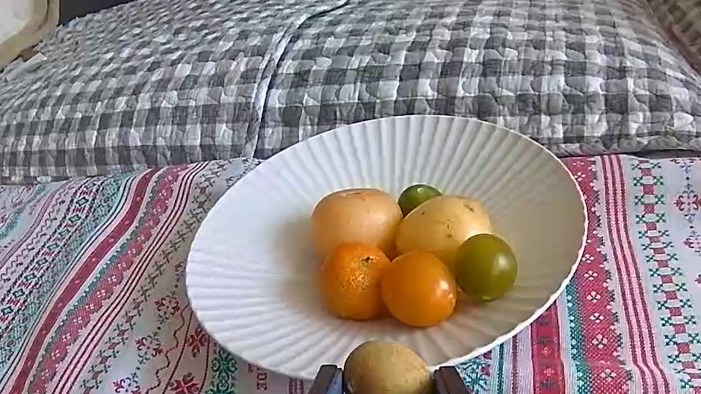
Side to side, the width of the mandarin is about 3.0 centimeters.
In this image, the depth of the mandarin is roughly 26.2 centimeters.
